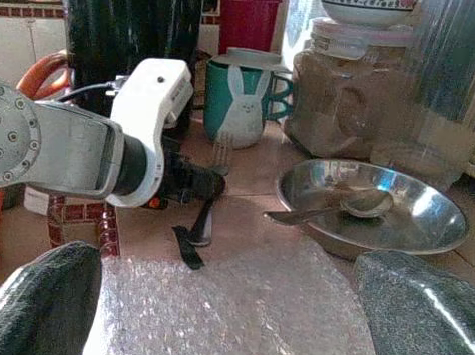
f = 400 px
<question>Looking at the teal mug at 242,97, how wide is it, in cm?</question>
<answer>11.4 cm</answer>
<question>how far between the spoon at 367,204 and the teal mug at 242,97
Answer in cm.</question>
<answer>19.3 cm</answer>
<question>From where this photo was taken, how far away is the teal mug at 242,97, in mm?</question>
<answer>469 mm</answer>
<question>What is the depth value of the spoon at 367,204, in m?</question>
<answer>0.383 m</answer>
